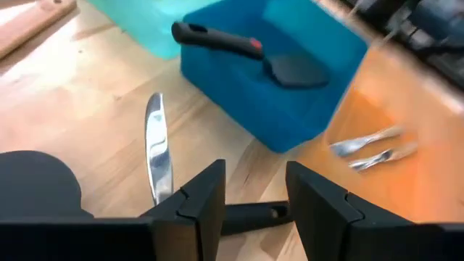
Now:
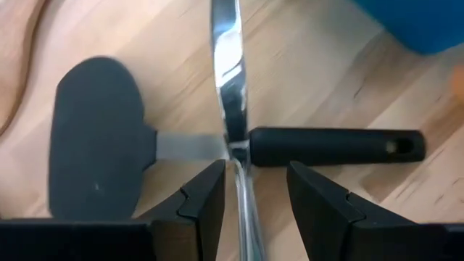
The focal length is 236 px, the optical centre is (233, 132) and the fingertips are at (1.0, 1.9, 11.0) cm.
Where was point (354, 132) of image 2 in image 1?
[250, 205]
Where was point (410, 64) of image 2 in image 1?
[274, 159]
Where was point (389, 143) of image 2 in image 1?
[273, 210]
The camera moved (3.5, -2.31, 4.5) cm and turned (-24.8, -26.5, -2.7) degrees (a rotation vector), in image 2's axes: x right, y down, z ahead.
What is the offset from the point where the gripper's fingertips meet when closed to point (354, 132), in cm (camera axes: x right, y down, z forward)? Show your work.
Same point in image 1: (250, 205)
Lens distortion: small
Corrected for the turn = (250, 205) rotated by (24.8, 26.5, 2.7) degrees = (369, 105)
Parallax in y = 105 - 132 = -27 px
Pixels from centre = 105 - 132 = -27 px
Depth = (focal length * move down - pixels from centre * move ahead) / parallax = (236 * (-2.31) - (-27) * 4.5) / (-27) = (-545.16 - (-121.5)) / (-27) = -423.66 / (-27) = 15.7 cm
Right of the camera = (x - centre x) * depth / focal length = (354 - 233) * 15.7 / 236 = 8.0 cm
Down from the camera = (y - centre y) * depth / focal length = (132 - 132) * 15.7 / 236 = 0.0 cm
From the fingertips = (right, down, depth) - fingertips = (8.0, 0.0, 15.7) - (1.0, 1.9, 11.0) = (7.0, -1.9, 4.7) cm
Is that point where the fingertips would close? no
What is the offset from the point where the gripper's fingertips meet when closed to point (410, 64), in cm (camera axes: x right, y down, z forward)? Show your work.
Same point in image 1: (274, 159)
Lens distortion: small, but the shift is too small to rely on once the turn is undone
Depth by eye ~ 18.2 cm
Right of the camera ~ 13.9 cm
Down from the camera ~ -5.3 cm
From the fingertips = (right, down, depth) - fingertips = (13.9, -5.3, 18.2) - (1.0, 1.9, 11.0) = (12.9, -7.2, 7.2) cm
Is that point where the fingertips would close? no
